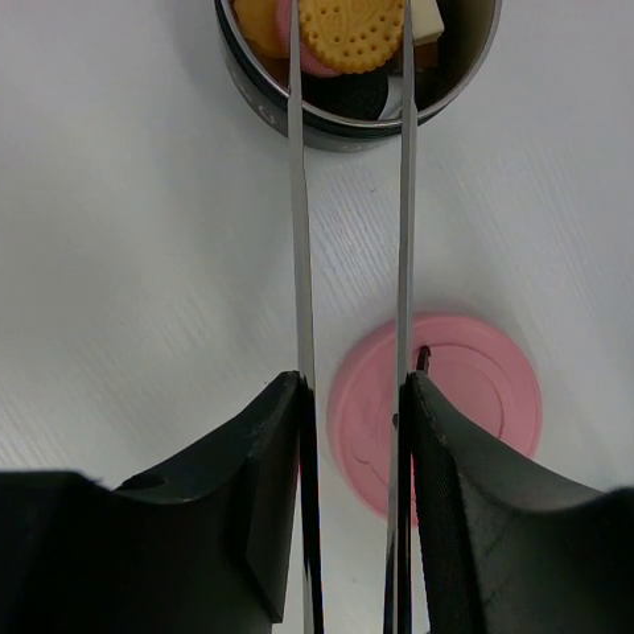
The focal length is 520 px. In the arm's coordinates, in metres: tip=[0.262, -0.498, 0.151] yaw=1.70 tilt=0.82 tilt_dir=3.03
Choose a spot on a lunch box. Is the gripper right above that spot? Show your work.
Lunch box: pixel (316, 127)
Where the gripper would land: (295, 336)
Gap right in the picture ≈ 0.003 m
Gap up in the picture ≈ 0.093 m
Picture right, in the arm's axes = (cos(yaw), sin(yaw)) = (cos(1.70), sin(1.70)) = (-0.129, 0.992)
Picture up, in the arm's axes = (-sin(yaw), cos(yaw)) = (-0.992, -0.129)
Move = gap right * picture right + gap up * picture up = 0.003 * (-0.129, 0.992) + 0.093 * (-0.992, -0.129) = (-0.093, -0.009) m
Target = tip + move = (0.262, -0.498) + (-0.093, -0.009) = (0.169, -0.507) m
Length of the move = sqrt((-0.093)^2 + (-0.009)^2) = 0.093 m
Lined up (within 0.02 m)? 0.093 >= 0.02, so no
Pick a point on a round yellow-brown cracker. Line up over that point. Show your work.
Round yellow-brown cracker: pixel (352, 29)
Where the gripper would land: (295, 336)
Gap right in the picture ≈ 0.020 m
Gap up in the picture ≈ 0.139 m
Picture right, in the arm's axes = (cos(yaw), sin(yaw)) = (cos(1.70), sin(1.70)) = (-0.129, 0.992)
Picture up, in the arm's axes = (-sin(yaw), cos(yaw)) = (-0.992, -0.129)
Move = gap right * picture right + gap up * picture up = 0.020 * (-0.129, 0.992) + 0.139 * (-0.992, -0.129) = (-0.140, 0.002) m
Target = tip + move = (0.262, -0.498) + (-0.140, 0.002) = (0.122, -0.496) m
Length of the move = sqrt((-0.140)^2 + 0.002^2) = 0.140 m
Lined up already (within 0.02 m)? 0.140 >= 0.02, so no
